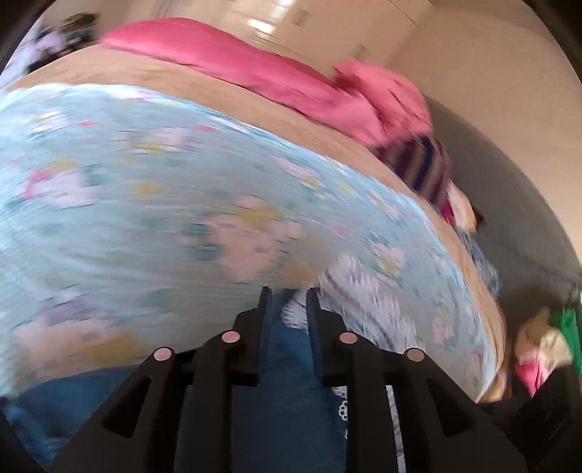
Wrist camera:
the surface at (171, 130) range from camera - 27 centimeters
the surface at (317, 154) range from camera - 45 centimeters
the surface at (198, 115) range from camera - 34 centimeters
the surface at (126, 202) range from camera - 17 centimeters
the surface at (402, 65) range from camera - 180 centimeters
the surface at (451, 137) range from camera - 117 centimeters
